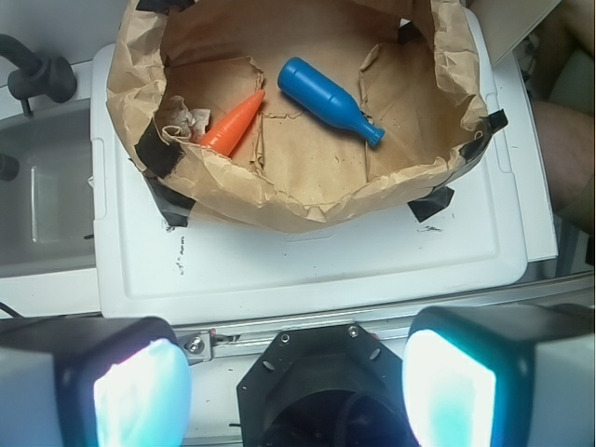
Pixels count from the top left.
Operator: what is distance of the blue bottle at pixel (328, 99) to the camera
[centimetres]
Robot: The camera is 27.2cm from the blue bottle at pixel (328, 99).
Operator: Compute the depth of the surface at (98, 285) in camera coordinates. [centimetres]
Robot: The depth is 30.6cm.
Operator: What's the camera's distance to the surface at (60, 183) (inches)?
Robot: I'd say 14.5in.
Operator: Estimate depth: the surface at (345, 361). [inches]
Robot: 9.9in.
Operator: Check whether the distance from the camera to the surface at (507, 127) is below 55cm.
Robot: Yes
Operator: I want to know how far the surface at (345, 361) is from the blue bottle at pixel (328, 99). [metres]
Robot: The distance is about 0.227m.
